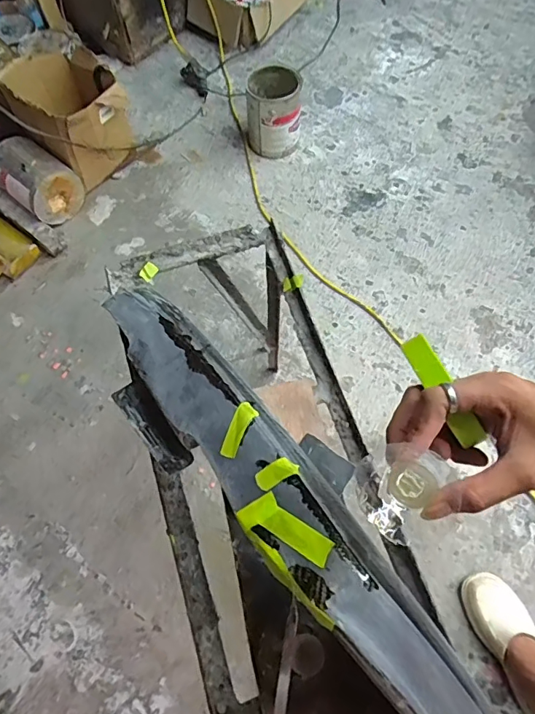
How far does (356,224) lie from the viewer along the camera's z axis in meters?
1.43

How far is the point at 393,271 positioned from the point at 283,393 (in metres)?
0.89

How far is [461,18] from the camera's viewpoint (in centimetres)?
189.8

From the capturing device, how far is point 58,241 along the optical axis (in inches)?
54.60

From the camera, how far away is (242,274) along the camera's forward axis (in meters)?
1.37

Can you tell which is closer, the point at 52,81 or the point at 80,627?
the point at 80,627

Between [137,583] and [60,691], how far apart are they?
0.745ft

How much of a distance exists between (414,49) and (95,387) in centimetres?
173.2

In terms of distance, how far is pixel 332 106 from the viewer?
5.522ft

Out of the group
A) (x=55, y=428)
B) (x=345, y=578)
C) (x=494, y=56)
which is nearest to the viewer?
(x=345, y=578)

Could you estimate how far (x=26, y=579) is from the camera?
1025 mm

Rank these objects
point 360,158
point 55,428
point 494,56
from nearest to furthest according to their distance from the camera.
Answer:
1. point 55,428
2. point 360,158
3. point 494,56

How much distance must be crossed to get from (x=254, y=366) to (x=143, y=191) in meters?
0.71

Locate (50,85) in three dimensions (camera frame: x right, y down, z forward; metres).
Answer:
(-0.669, -0.838, 1.468)

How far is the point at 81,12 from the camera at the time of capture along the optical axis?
1707mm

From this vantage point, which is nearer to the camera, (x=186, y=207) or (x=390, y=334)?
(x=390, y=334)

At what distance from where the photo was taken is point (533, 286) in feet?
4.31

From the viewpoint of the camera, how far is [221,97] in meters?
1.71

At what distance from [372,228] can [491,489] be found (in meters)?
1.25

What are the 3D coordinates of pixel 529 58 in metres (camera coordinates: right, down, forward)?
(0.952, -1.085, 1.716)

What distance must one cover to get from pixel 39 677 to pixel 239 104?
1.71 meters

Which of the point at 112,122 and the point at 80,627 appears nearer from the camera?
the point at 80,627

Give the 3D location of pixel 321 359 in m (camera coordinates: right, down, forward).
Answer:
(0.069, 0.003, 0.607)
